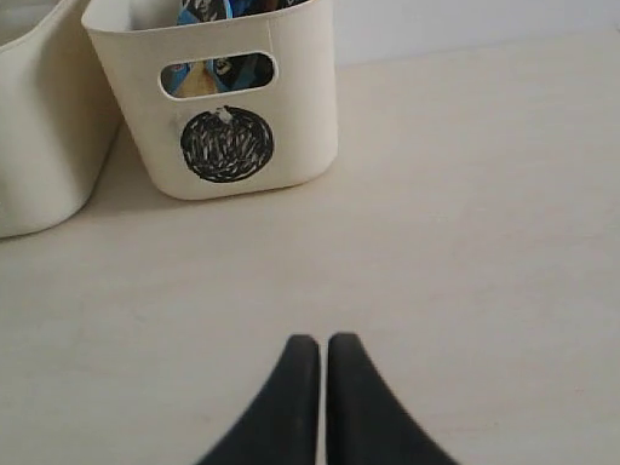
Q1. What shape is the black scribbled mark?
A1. A circle

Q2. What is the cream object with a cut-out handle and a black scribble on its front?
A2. A bin

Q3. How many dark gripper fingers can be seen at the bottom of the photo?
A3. There are two dark gripper fingers.

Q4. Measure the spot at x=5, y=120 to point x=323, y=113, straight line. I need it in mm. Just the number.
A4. 222

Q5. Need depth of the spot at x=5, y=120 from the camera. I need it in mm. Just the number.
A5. 413

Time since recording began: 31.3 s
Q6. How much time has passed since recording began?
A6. 31.3 s have passed since recording began.

